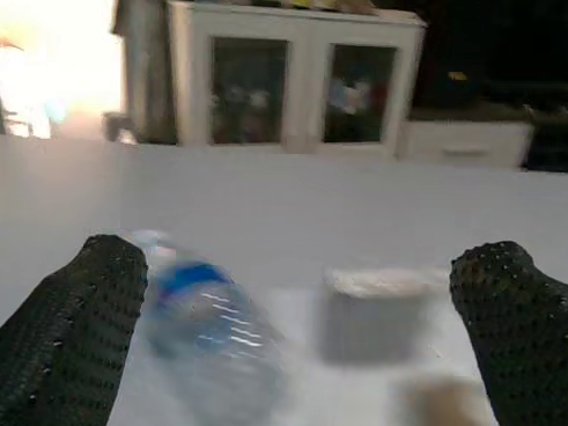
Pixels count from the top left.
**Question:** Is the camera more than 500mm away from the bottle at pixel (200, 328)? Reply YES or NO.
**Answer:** NO

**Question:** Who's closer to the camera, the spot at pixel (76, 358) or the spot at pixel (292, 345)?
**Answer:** The spot at pixel (76, 358)

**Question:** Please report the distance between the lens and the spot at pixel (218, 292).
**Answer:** 265mm

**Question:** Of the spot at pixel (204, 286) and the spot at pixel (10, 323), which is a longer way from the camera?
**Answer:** The spot at pixel (204, 286)

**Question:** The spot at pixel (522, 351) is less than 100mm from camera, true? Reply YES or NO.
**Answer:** YES

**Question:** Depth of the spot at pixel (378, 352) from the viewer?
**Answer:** 272mm

